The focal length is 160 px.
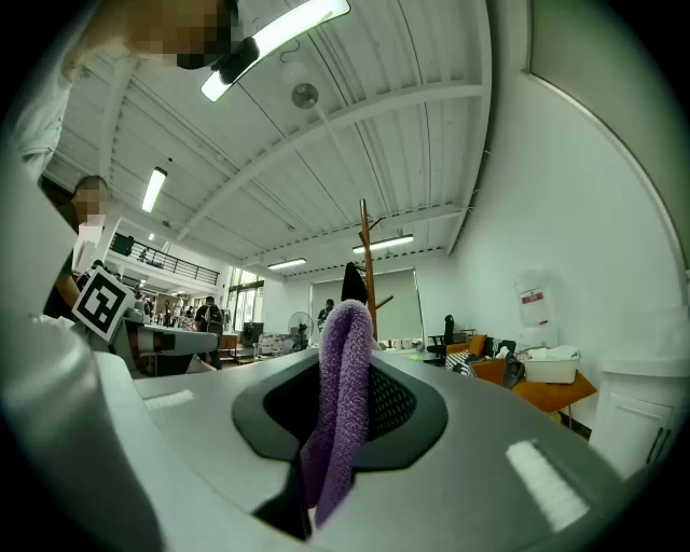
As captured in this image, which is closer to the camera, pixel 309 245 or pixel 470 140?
pixel 470 140

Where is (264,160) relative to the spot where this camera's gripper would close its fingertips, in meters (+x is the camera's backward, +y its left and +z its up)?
(-1.330, 0.857, 1.236)

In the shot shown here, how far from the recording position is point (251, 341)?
4.450 metres

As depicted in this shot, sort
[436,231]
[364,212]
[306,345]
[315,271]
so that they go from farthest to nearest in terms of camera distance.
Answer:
[315,271] > [306,345] > [436,231] > [364,212]

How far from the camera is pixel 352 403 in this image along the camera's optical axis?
0.219 feet

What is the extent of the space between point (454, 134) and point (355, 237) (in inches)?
89.21

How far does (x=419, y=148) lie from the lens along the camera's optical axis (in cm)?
151.9

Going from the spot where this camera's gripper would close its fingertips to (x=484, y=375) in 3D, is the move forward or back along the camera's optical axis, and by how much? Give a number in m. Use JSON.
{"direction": "forward", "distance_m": 1.101}

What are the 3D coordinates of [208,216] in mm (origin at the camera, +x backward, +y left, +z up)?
(-2378, 2504, 1003)

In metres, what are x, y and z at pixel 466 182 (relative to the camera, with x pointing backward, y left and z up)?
(-1.836, -1.709, 1.254)

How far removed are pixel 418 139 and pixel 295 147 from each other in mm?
1316

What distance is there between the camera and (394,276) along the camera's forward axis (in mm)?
4465

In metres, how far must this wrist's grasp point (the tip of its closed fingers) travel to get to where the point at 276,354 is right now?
4.766

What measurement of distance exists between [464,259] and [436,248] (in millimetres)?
1038

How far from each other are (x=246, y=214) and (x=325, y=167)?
1.644m

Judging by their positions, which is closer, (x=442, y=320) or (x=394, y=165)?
(x=394, y=165)

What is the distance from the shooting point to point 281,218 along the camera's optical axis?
8.846 ft

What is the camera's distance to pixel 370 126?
1.325 m

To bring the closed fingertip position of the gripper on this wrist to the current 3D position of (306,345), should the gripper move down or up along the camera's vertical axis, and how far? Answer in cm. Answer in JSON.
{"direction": "down", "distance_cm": 188.2}

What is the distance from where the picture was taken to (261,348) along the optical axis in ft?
12.992

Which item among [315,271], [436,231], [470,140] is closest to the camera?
[470,140]

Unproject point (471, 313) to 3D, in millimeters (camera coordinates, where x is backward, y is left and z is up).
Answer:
(-2829, -2603, -874)

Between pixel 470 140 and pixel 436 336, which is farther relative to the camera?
pixel 436 336

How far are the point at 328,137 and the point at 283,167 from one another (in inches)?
26.98

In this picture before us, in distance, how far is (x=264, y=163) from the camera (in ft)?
4.837

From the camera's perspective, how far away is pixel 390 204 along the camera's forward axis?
2.469 m

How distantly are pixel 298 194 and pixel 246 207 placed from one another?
956mm
